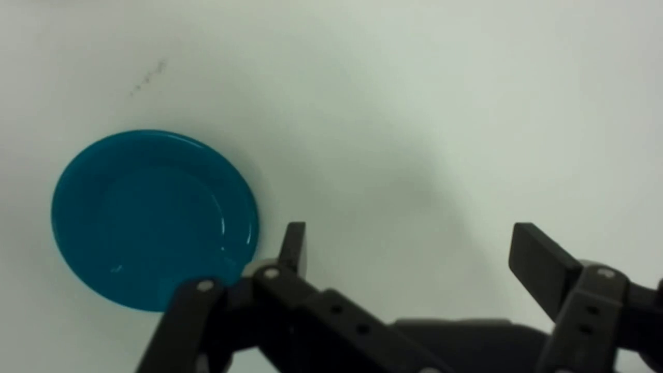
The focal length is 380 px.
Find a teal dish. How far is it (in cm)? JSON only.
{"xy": [155, 218], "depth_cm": 19.5}
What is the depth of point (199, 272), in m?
0.204
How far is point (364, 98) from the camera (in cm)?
18.6
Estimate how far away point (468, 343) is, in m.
0.089
